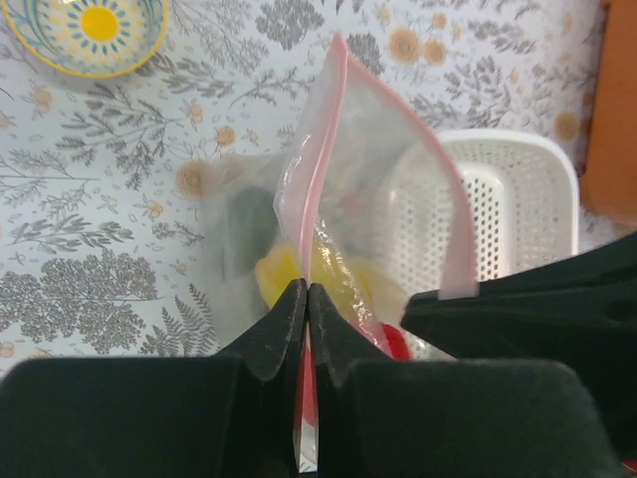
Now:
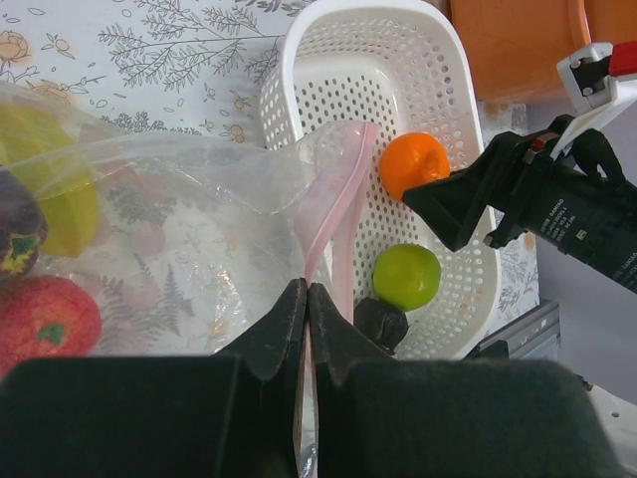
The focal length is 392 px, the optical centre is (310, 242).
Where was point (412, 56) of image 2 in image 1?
[526, 172]
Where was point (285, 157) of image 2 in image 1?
[380, 241]
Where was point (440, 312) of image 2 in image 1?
hidden
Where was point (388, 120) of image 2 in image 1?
[493, 220]
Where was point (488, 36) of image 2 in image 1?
[619, 163]
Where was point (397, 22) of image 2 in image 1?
[511, 148]
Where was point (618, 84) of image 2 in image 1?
out of view
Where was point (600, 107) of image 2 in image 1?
out of view
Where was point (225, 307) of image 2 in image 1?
hidden
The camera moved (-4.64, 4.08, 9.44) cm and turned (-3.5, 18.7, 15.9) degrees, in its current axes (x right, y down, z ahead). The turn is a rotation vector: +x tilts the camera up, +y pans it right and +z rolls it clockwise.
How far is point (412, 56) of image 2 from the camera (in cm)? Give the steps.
In image 1: (526, 172)
Lens distortion: small
With the camera's turn undone = (526, 172) rotated by (3.5, -18.7, -15.9) degrees = (357, 121)
Parallax in y = 121 − 56 = 65 px
Pixels from centre = 121 − 242 = -121 px
Depth = (focal length × move down − pixels from centre × move ahead) ÷ parallax = (392 × 4.08 − (-121) × 9.44) ÷ 65 = (1599.36 − (-1142.24)) ÷ 65 = 2741.6 ÷ 65 = 42.2 cm
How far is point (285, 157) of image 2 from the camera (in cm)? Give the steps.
In image 1: (380, 241)
Lens distortion: small
With the camera's turn undone = (380, 241) rotated by (3.5, -18.7, -15.9) degrees = (246, 216)
Parallax in y = 216 − 157 = 59 px
Pixels from centre = 216 − 242 = -26 px
Depth = (focal length × move down − pixels from centre × move ahead) ÷ parallax = (392 × 4.08 − (-26) × 9.44) ÷ 59 = (1599.36 − (-245.44)) ÷ 59 = 1844.8 ÷ 59 = 31.3 cm
